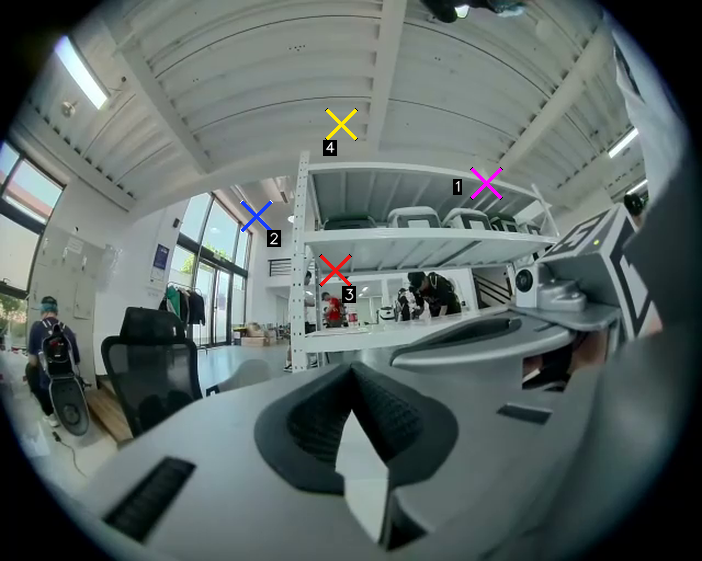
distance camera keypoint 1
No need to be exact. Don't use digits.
Eighty-three centimetres
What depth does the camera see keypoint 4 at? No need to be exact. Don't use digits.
One hundred thirty-two centimetres
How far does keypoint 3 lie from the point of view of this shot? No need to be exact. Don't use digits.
One hundred eighteen centimetres
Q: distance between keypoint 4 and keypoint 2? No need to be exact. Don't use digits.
Five hundred seventy centimetres
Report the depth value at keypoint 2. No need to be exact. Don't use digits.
Five hundred seventy centimetres
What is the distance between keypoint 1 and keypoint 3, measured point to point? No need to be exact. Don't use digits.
One hundred twenty-three centimetres
